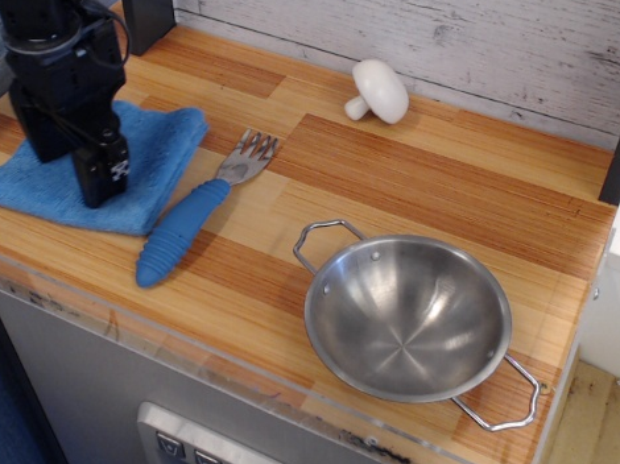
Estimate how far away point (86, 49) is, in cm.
42.5
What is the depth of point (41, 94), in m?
0.437
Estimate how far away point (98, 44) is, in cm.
42.9
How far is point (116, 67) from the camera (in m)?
0.449
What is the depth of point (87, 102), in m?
0.443
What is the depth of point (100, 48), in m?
0.432
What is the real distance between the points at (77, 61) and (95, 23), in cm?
2.3
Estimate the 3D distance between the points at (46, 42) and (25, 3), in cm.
2.4
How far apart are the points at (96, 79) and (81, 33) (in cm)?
3.3
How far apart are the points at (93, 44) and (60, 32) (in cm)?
2.5
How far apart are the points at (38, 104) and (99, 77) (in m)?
0.036
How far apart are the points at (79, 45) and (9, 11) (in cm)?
4.0
